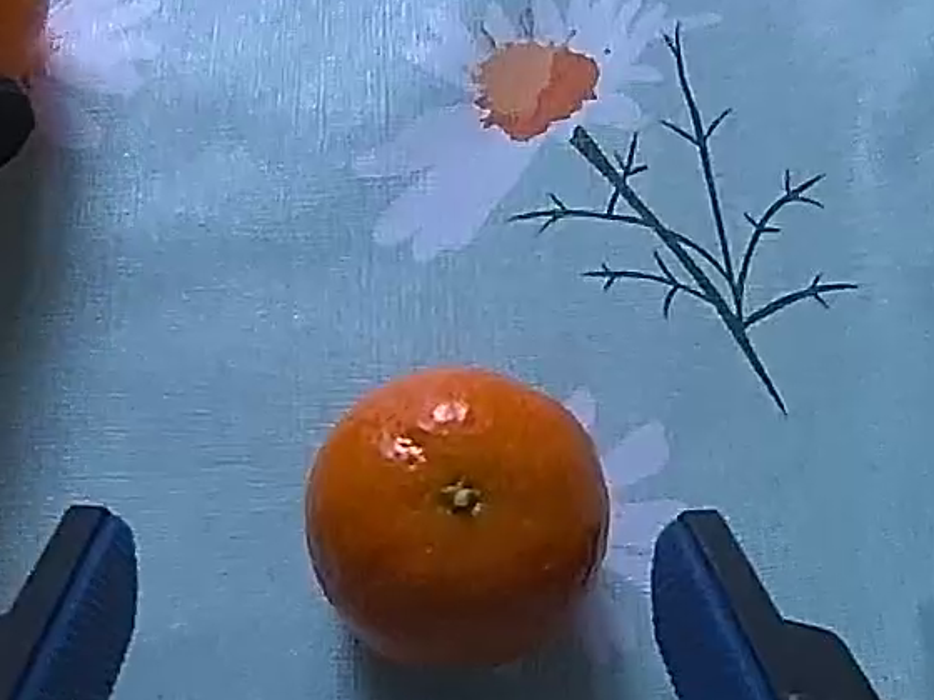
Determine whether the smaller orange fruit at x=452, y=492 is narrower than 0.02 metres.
no
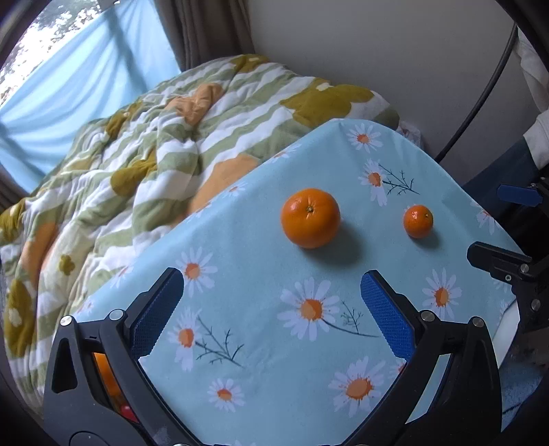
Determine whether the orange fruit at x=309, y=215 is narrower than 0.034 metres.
no
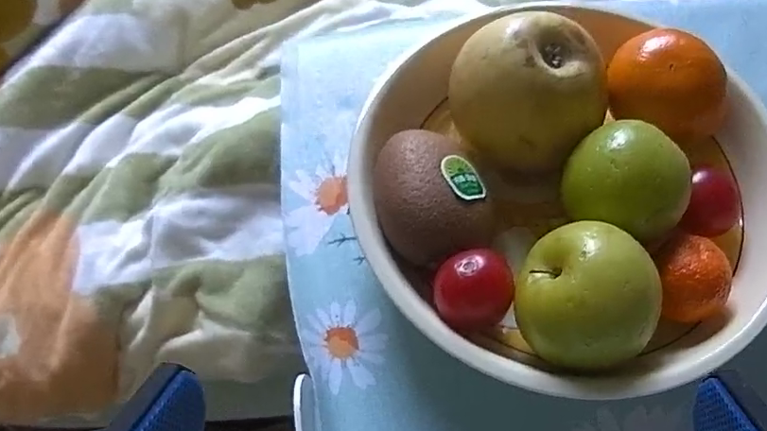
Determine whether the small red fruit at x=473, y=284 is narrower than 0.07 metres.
yes
